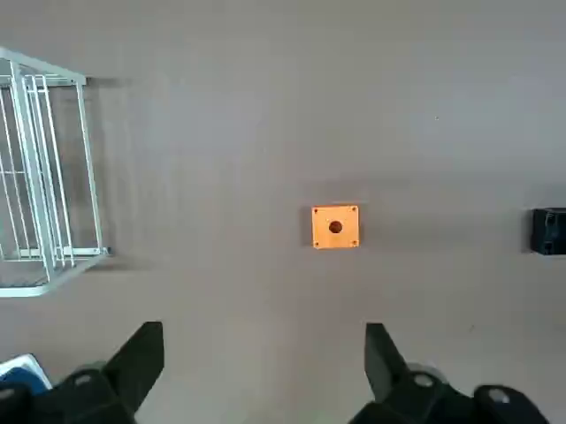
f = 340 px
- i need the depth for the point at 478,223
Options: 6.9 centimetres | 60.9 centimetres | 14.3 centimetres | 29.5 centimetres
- 60.9 centimetres
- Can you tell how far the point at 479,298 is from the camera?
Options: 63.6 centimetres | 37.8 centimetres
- 63.6 centimetres
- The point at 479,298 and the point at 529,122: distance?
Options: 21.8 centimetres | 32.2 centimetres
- 32.2 centimetres
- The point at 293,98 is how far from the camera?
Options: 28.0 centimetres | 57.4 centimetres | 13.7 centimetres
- 57.4 centimetres
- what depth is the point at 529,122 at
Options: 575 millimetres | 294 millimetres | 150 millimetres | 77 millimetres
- 575 millimetres
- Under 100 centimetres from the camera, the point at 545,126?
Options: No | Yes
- Yes
